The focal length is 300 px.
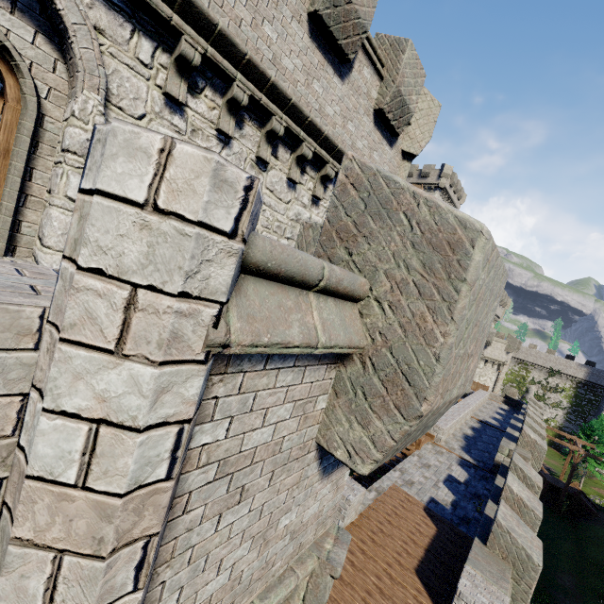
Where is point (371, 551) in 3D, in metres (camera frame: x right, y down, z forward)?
(1.99, 7.17, 8.68)

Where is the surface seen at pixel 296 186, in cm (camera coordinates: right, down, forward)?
(-13, -286, 748)

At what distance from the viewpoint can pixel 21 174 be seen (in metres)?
4.07

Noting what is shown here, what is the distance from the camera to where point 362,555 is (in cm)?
847

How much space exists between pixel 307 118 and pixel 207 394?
22.7ft

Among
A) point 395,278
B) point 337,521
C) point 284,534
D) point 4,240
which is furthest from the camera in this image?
point 337,521

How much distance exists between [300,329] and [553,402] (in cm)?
7423

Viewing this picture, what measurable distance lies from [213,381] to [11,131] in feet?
16.9

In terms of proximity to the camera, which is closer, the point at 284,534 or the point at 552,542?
the point at 284,534

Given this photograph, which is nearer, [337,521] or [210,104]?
[210,104]

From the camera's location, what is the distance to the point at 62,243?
13.8 ft

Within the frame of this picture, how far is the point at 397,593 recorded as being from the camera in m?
7.66

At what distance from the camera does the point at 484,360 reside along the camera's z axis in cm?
3850

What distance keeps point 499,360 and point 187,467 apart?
45.2 metres

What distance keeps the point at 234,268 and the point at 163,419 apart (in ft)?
2.02

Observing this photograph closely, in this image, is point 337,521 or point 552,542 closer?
point 337,521

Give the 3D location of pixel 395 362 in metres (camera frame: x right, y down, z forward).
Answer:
(0.62, 0.40, 2.00)

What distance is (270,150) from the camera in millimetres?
6504

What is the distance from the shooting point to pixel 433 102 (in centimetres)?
980

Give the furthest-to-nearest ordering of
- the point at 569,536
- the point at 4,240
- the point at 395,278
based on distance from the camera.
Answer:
1. the point at 569,536
2. the point at 4,240
3. the point at 395,278

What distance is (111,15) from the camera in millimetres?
4133

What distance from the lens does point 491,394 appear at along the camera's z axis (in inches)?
1415

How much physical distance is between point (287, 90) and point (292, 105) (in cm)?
29
